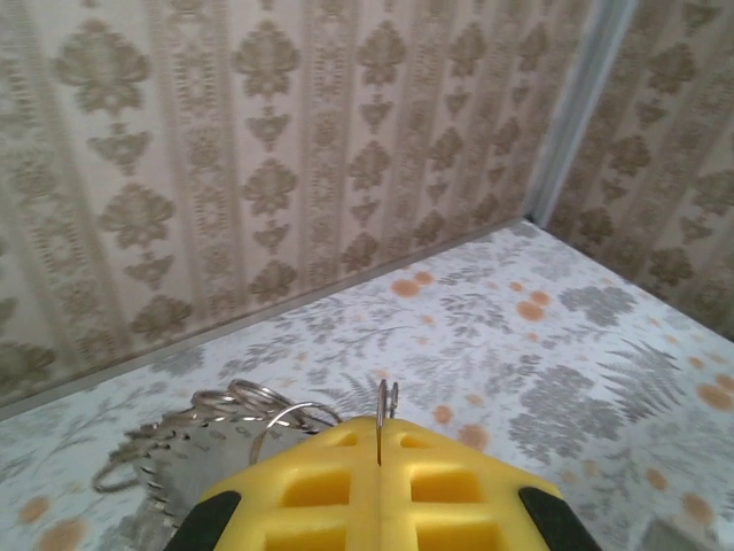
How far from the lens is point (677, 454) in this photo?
1.559 ft

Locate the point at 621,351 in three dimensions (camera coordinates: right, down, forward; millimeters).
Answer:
(334, 101, 593)

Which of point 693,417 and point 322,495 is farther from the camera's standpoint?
point 693,417

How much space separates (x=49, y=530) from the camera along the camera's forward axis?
0.35 m

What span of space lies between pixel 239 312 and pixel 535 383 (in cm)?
38.1

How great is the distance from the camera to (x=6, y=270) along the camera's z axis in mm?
390

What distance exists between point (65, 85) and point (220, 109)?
0.12 meters

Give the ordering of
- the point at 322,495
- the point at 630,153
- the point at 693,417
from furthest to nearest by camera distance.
the point at 630,153 > the point at 693,417 > the point at 322,495

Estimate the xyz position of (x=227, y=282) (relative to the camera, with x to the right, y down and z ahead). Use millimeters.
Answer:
(-176, 8, 547)

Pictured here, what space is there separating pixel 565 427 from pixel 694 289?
1.361ft

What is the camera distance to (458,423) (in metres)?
0.48

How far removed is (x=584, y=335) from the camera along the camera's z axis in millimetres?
610

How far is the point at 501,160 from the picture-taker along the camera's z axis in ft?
2.50

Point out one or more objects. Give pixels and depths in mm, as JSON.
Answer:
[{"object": "back wall", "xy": [229, 171], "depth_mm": 468}]

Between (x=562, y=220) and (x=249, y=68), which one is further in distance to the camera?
(x=562, y=220)

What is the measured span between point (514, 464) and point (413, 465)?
0.43m

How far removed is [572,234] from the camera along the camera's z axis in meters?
0.87

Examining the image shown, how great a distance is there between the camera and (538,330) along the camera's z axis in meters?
0.61
